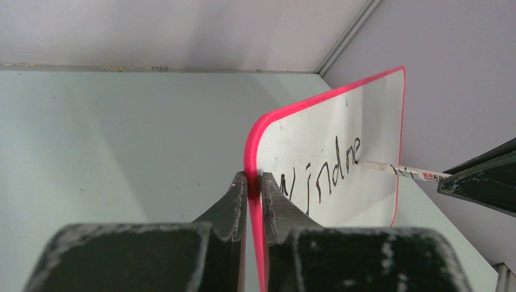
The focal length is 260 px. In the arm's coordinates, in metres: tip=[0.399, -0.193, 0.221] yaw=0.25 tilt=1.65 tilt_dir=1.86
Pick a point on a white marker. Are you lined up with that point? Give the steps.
White marker: pixel (411, 173)
Going straight down, the gripper lands at: (172, 289)
Gap right in the picture: about 0.174 m
Gap up in the picture: about 0.072 m
Picture right, in the arm's axes = (cos(yaw), sin(yaw)) = (cos(0.25), sin(0.25)) = (0.969, 0.247)
Picture up, in the arm's axes = (-sin(yaw), cos(yaw)) = (-0.247, 0.969)
Move = gap right * picture right + gap up * picture up = 0.174 * (0.969, 0.247) + 0.072 * (-0.247, 0.969) = (0.151, 0.113) m
Target = tip + move = (0.399, -0.193) + (0.151, 0.113) = (0.550, -0.080) m
Distance to move = sqrt(0.151^2 + 0.113^2) = 0.189 m
Lined up (within 0.02 m)? 0.189 >= 0.02, so no
